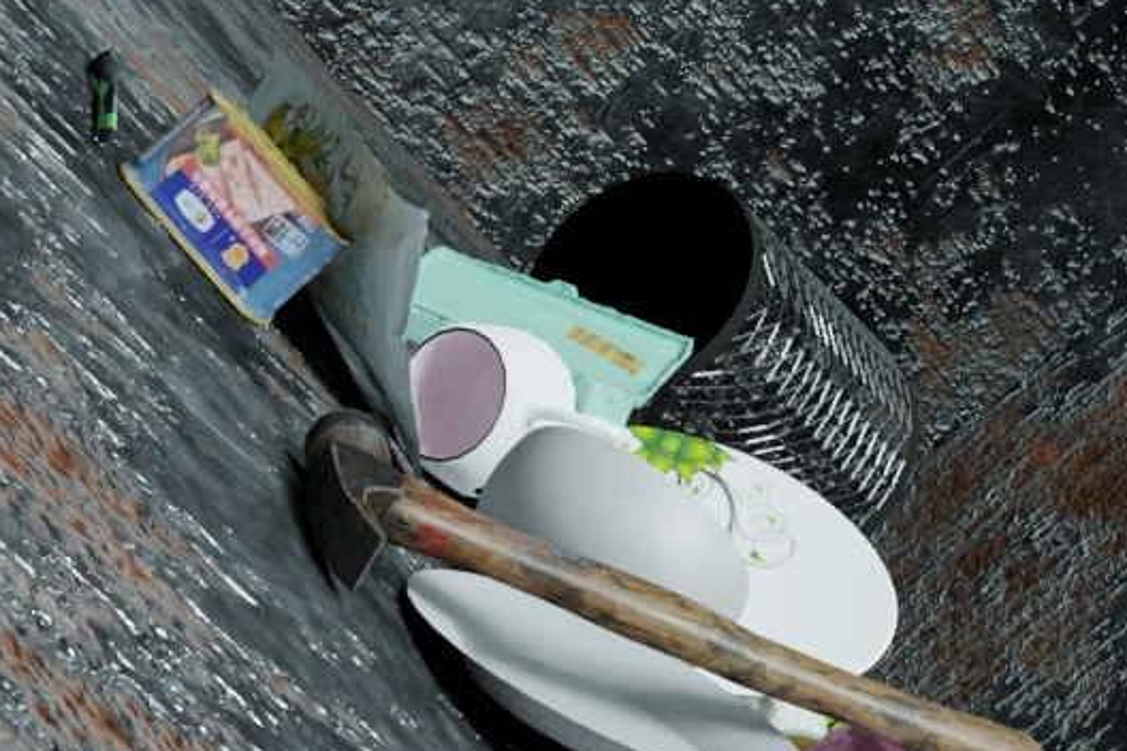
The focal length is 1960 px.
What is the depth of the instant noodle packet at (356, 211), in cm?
101.6
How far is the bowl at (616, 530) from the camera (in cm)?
89.6
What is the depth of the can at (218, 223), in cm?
91.6
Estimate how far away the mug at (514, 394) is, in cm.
100.9
